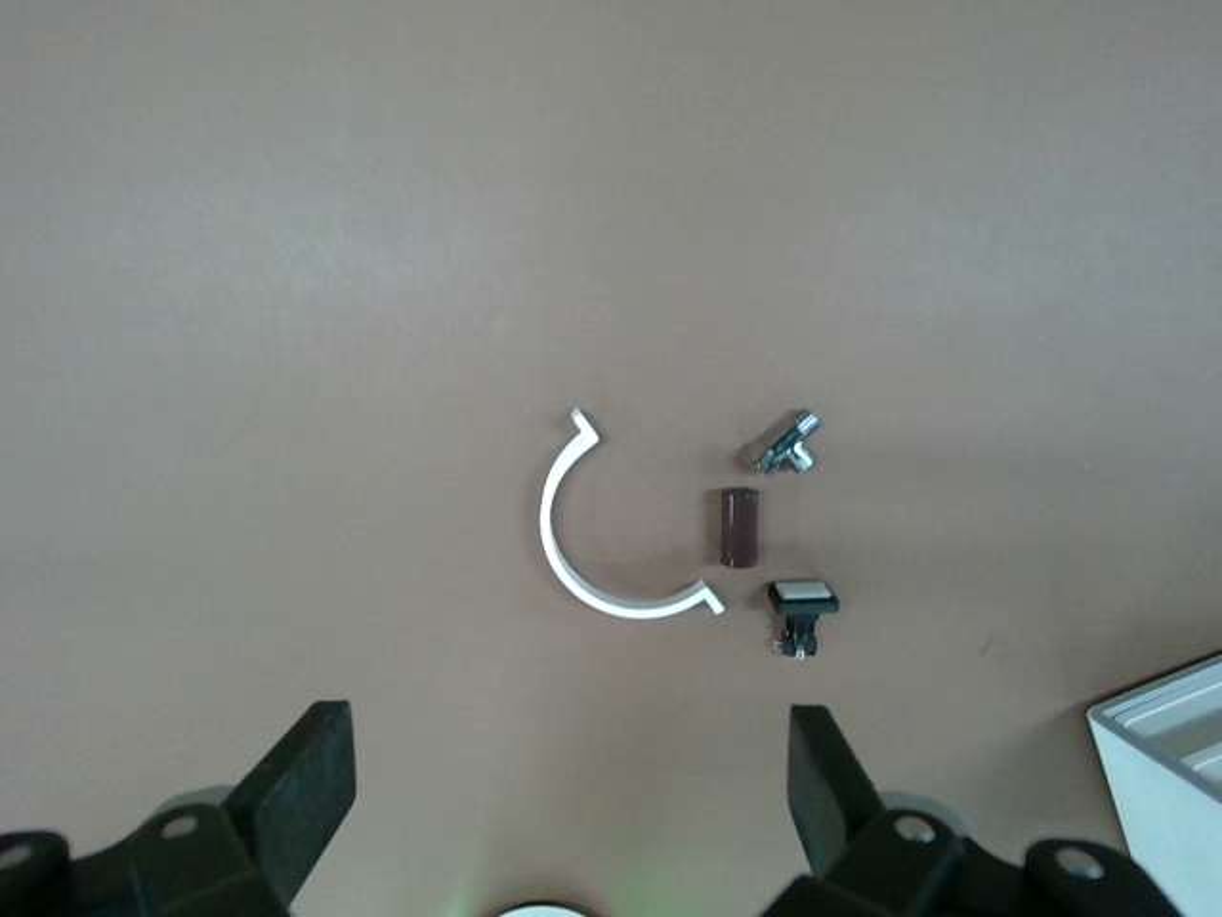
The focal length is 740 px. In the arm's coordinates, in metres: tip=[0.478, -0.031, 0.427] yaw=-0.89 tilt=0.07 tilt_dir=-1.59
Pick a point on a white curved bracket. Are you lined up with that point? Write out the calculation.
White curved bracket: at (638, 610)
Spot straight below the gripper: (574, 472)
Error right in the picture ≈ 0.048 m
Error up in the picture ≈ -0.112 m
Picture right, in the arm's axes = (cos(yaw), sin(yaw)) = (cos(-0.89), sin(-0.89)) = (0.629, -0.777)
Picture up, in the arm's axes = (-sin(yaw), cos(yaw)) = (0.777, 0.629)
Move = error right * picture right + error up * picture up = 0.048 * (0.629, -0.777) + (-0.112) * (0.777, 0.629) = (-0.057, -0.108) m
Target = tip + move = (0.478, -0.031) + (-0.057, -0.108) = (0.421, -0.139) m
Length of the move = sqrt((-0.057)^2 + (-0.108)^2) = 0.122 m
Lined up (within 0.02 m)? 0.122 >= 0.02, so no
